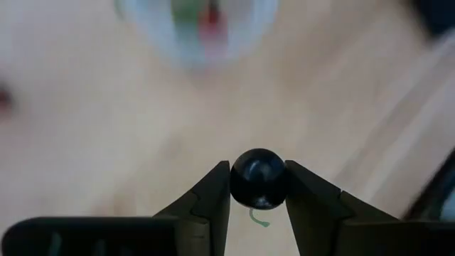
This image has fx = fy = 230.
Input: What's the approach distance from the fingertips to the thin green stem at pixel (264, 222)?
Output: about 84mm
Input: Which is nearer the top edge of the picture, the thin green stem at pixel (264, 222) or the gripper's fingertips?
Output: the gripper's fingertips
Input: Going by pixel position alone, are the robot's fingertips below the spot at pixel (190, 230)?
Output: no
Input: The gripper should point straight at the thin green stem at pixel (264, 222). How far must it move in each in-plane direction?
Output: right 23mm, down 106mm
